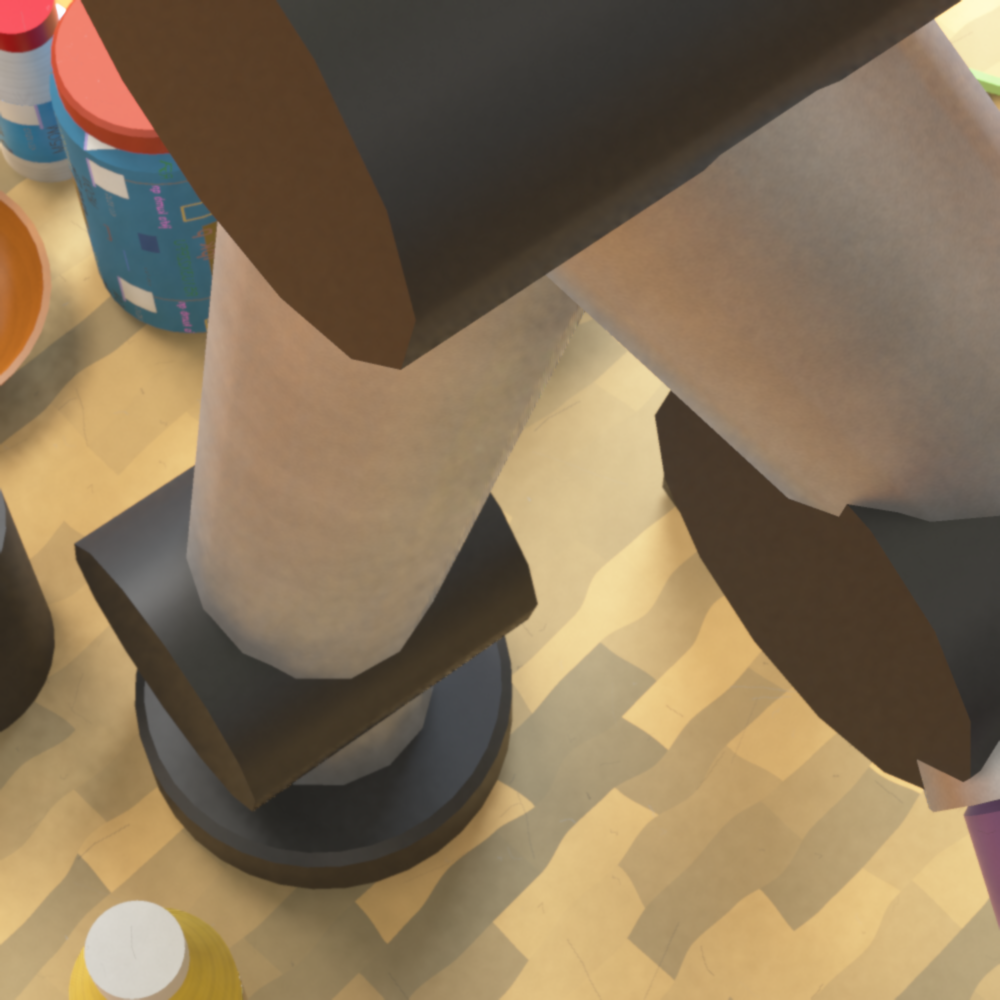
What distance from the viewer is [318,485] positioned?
0.616 m

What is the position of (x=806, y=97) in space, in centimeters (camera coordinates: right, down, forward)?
(4.7, -6.2, 41.6)

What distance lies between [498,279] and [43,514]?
2.199 feet

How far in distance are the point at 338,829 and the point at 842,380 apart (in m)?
0.505

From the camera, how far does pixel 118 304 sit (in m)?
1.073

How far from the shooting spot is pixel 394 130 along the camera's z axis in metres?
0.356

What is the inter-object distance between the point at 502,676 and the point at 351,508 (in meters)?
0.352

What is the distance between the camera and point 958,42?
1.124 m

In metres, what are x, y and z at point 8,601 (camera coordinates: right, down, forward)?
(-0.170, 0.035, 0.932)

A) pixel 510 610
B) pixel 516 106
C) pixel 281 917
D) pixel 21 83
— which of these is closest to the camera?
pixel 516 106

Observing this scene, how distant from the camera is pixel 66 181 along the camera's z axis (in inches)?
43.19

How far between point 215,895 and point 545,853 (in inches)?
4.74

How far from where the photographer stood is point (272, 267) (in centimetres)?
43.1

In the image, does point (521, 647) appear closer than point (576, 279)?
No

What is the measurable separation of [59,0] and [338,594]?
4.094ft

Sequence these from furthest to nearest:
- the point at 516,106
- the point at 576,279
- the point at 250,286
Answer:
the point at 250,286 → the point at 576,279 → the point at 516,106

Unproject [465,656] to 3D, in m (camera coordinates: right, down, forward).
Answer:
(-0.011, 0.051, 0.879)

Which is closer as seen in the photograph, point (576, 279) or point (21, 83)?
point (576, 279)

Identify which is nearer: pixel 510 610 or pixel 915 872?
pixel 510 610

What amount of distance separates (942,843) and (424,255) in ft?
2.140

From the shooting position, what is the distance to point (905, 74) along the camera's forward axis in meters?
0.437

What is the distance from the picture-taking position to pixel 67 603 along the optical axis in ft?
3.344

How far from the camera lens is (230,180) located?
42.1 centimetres
